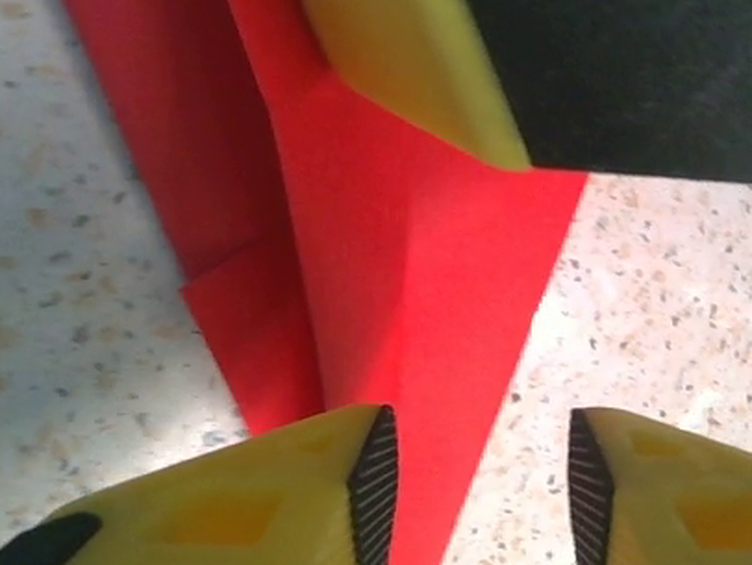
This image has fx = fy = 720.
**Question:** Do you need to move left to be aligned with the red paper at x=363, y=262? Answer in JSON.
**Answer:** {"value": true}

